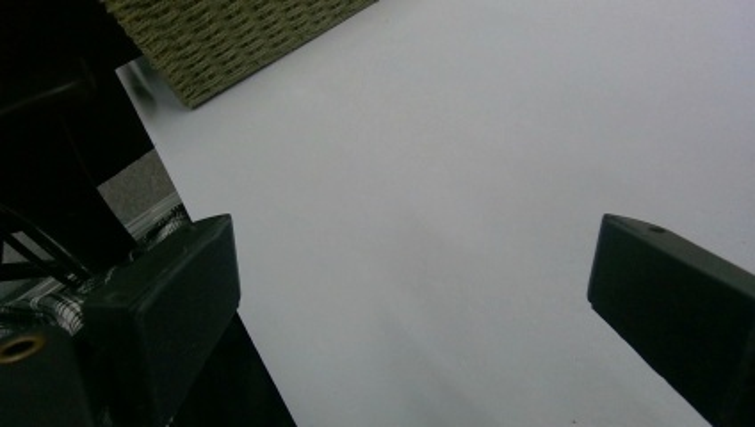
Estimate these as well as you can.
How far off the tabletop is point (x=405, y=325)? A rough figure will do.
0 mm
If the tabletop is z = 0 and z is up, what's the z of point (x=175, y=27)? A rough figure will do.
73 mm
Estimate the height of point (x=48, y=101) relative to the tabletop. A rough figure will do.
56 mm
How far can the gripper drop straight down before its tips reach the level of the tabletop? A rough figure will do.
119 mm
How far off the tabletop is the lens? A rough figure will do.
214 mm
